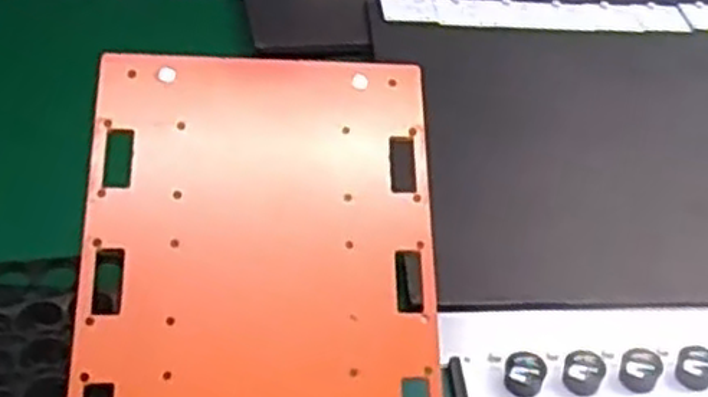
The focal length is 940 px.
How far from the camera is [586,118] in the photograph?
2.305 feet

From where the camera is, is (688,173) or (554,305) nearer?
(554,305)

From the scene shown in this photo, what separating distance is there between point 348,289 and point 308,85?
0.111m

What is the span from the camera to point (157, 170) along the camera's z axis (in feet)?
1.471

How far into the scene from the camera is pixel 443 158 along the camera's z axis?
0.625 m

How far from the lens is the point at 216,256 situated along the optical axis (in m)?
0.437

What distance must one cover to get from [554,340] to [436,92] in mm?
228

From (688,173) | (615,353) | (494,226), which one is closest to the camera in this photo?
(615,353)

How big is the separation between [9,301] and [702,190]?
0.456 metres

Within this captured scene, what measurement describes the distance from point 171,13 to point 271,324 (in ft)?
1.855

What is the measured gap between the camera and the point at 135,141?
45.2 centimetres

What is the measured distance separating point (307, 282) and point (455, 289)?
0.143 m

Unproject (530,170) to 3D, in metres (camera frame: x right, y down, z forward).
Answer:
(0.122, -0.019, 0.643)

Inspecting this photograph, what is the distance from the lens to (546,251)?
0.593 metres

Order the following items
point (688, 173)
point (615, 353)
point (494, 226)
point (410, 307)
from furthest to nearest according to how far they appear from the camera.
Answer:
point (688, 173) → point (494, 226) → point (615, 353) → point (410, 307)

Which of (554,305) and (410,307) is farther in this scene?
(554,305)

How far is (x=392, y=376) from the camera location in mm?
422

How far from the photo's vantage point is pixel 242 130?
465mm

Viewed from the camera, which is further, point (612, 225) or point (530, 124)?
point (530, 124)

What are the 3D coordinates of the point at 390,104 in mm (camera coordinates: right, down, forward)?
(19, -48, 475)

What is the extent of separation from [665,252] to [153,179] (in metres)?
0.342

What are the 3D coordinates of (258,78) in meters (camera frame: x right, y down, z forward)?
(-0.049, -0.061, 0.479)

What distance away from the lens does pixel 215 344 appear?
420 millimetres
